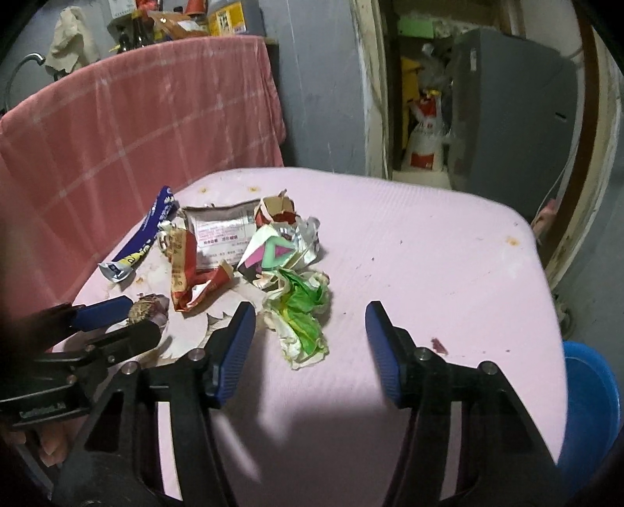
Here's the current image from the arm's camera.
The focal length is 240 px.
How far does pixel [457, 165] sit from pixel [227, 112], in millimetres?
The distance is about 1097 millimetres.
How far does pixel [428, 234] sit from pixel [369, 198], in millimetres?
The distance is about 75 millimetres.
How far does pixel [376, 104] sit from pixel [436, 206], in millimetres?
The distance is about 420 millimetres.
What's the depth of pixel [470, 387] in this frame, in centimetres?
The depth is 5.8 centimetres.
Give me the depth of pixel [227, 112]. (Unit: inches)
I'd say 14.8 inches.
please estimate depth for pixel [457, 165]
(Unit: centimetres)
Maybe 98.0 centimetres.
